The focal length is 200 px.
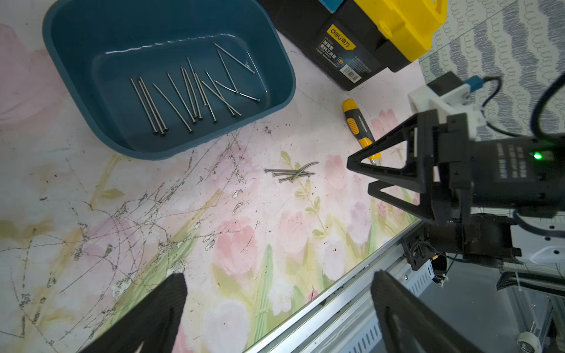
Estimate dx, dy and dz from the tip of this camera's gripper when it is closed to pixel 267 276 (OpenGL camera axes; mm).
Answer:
(-16, -94, -197)

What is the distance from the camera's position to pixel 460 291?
1.648ft

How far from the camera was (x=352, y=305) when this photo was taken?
0.351m

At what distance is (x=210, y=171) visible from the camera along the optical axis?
0.279m

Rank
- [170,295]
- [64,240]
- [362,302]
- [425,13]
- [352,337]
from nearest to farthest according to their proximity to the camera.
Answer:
[170,295] < [64,240] < [425,13] < [352,337] < [362,302]

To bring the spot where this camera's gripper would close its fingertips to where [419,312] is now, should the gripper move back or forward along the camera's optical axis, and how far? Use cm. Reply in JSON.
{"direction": "back", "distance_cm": 2.7}

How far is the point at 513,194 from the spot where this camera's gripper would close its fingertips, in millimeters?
196

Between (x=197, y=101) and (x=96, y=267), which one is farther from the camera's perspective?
(x=197, y=101)

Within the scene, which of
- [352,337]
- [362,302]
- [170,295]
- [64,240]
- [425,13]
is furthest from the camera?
[362,302]

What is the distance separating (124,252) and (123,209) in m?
0.046

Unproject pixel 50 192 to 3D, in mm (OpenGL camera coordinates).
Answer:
(-235, -20, -204)

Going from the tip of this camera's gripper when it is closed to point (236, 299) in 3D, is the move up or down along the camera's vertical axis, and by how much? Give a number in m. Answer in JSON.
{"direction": "down", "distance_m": 0.111}

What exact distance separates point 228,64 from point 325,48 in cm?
17.8

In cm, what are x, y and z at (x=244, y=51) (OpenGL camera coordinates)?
(-5.7, 18.6, -32.8)

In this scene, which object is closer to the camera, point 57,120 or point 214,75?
point 57,120

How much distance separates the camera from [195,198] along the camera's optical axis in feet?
0.870

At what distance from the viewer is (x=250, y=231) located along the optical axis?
29.2cm

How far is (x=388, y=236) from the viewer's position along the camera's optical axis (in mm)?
421

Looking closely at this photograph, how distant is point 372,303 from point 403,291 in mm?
367

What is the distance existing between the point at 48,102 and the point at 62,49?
69 millimetres

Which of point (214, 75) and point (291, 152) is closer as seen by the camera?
point (214, 75)

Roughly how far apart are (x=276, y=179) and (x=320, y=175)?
9.1 cm

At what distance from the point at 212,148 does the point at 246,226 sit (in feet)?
0.382

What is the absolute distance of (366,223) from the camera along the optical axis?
0.399 m

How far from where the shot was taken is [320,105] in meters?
0.394

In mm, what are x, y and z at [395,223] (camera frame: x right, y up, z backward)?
(257, -106, -437)

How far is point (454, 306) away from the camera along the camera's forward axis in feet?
1.573
